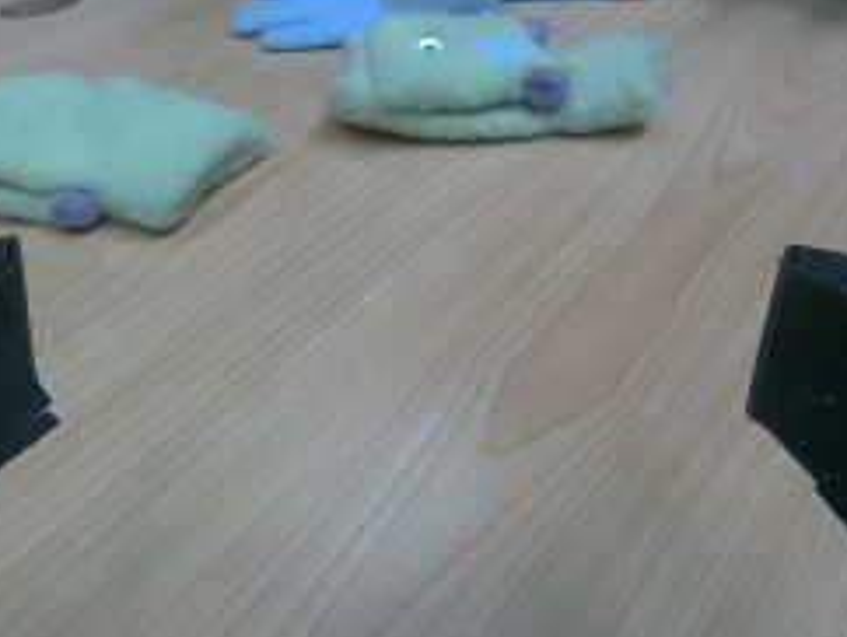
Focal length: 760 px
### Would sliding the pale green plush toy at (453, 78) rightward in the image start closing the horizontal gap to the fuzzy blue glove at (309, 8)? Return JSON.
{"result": "no"}

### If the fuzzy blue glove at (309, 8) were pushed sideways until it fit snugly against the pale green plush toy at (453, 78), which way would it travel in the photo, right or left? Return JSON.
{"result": "right"}

